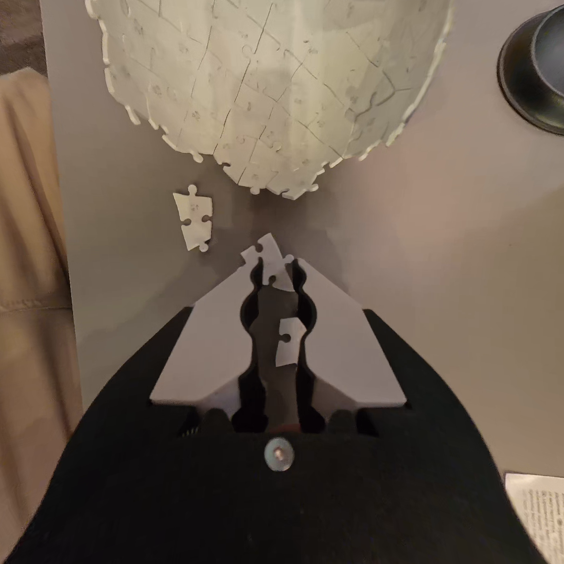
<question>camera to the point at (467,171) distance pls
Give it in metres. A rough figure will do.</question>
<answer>About 0.16 m</answer>
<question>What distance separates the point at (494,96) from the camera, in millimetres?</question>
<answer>About 166 mm</answer>
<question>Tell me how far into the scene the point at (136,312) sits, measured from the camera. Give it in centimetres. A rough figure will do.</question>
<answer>About 16 cm</answer>
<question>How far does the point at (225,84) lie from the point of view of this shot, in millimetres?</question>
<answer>About 156 mm</answer>
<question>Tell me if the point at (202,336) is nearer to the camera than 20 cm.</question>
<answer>Yep</answer>
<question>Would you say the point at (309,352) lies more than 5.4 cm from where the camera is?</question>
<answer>Yep</answer>
